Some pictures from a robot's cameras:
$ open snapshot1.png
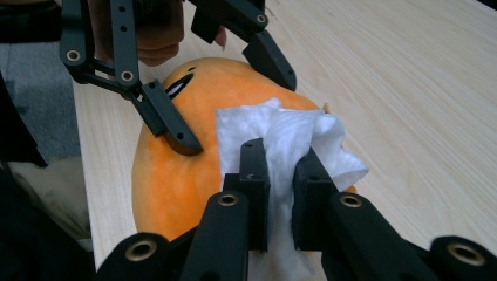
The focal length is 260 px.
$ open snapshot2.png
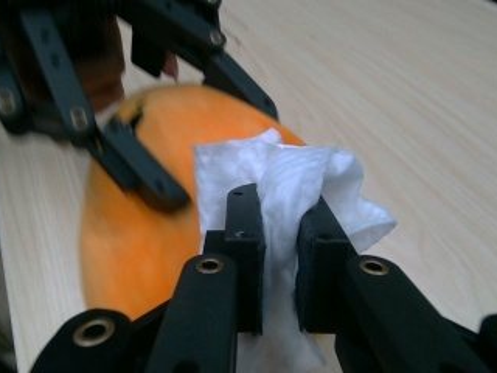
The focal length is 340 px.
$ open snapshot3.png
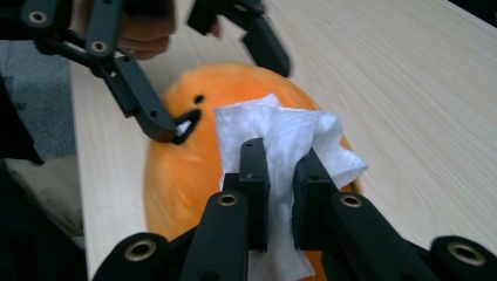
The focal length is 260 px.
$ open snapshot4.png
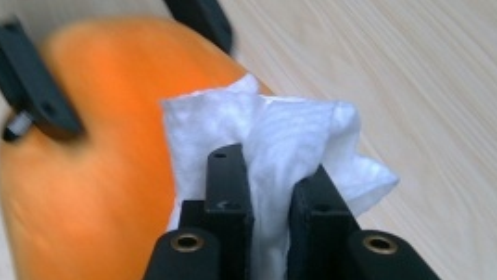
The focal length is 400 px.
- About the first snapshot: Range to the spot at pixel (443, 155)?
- 23 centimeters
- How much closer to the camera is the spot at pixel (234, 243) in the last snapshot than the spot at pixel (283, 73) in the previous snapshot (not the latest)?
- 9 centimeters
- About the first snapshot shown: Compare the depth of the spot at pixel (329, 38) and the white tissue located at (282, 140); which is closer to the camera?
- the white tissue located at (282, 140)
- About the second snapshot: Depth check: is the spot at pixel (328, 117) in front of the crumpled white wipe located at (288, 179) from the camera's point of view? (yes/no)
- no
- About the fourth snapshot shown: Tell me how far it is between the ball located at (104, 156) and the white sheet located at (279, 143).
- 5 centimeters
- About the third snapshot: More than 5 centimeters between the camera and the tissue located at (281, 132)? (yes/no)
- yes
